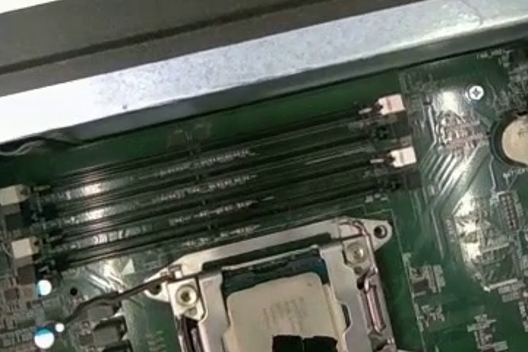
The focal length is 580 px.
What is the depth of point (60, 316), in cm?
23.1
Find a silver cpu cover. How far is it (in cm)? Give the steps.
Position in the image: (306, 279)
Opposite edges: (181, 345), (382, 298)
Apparent span = √((382 − 181)² + (345 − 298)²) = 206 px
Real span ≈ 8.1 cm
Depth = focal length × real span / apparent span = 580 × 8.1 / 206 = 22.8 cm
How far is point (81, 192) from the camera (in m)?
0.230
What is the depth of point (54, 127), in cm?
8.6
